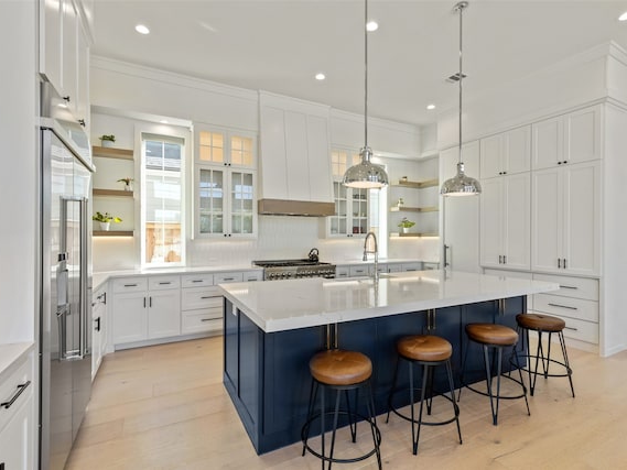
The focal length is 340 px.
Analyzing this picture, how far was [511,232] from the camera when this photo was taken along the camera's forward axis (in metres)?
4.44

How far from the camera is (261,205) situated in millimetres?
4766

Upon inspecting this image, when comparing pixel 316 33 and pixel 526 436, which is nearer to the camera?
pixel 526 436

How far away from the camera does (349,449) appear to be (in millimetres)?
2055

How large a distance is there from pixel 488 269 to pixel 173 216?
14.8ft

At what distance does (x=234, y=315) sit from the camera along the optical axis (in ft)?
8.30

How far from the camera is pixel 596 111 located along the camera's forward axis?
360 cm

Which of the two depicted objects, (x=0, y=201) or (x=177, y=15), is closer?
(x=0, y=201)

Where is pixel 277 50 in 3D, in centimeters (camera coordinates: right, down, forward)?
(-40, -203, 369)

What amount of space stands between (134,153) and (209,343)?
2.58 meters

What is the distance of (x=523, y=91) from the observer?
4.29 m

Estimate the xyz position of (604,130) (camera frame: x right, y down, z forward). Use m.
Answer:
(3.11, -1.12, 3.55)

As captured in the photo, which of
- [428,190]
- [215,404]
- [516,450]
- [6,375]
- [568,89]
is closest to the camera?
[6,375]

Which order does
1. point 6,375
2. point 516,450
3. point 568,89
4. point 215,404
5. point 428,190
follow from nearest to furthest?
point 6,375
point 516,450
point 215,404
point 568,89
point 428,190

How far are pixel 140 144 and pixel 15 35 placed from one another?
9.98 feet

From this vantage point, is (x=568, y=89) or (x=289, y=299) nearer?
(x=289, y=299)

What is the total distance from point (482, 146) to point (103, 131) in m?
5.06

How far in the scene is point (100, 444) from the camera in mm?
2143

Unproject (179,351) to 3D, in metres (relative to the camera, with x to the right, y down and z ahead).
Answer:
(-1.51, 1.32, 3.81)

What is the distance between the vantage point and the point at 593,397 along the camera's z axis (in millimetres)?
2679

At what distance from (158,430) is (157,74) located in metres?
3.94

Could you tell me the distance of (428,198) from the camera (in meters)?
6.50

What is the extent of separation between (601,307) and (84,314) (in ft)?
15.6
